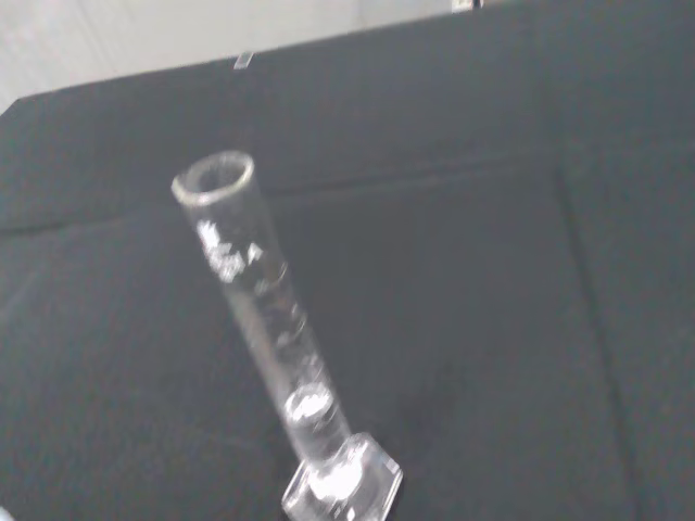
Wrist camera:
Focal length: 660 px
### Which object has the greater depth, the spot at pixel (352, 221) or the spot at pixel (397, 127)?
spot at pixel (397, 127)

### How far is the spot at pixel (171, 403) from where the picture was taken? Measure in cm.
42.8

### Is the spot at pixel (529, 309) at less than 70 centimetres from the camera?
Yes

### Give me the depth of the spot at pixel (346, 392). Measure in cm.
40.2

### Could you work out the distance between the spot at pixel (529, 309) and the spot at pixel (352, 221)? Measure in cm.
17.1

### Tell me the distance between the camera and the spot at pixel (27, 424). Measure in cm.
44.3

